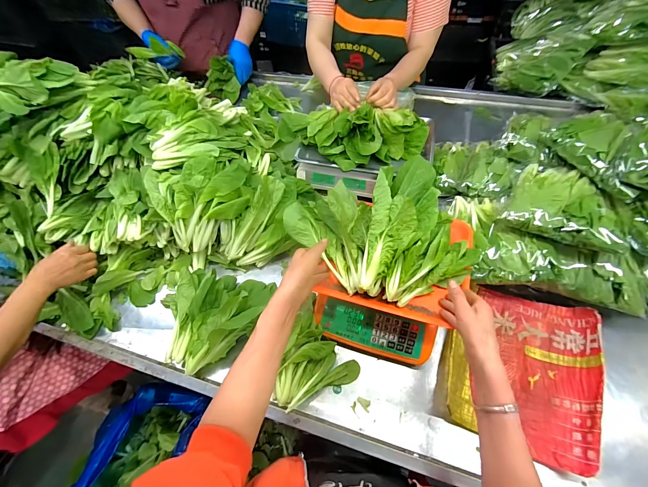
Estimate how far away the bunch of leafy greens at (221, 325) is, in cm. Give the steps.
Edge pixels: (161, 301), (268, 301)
True span ≈ 22.4 cm
Span in the image = 268 - 161 = 107 px
Focal length ≈ 290 px
Depth = focal length * true span / span in the image = 290 * 22.4 / 107 = 60.7 cm
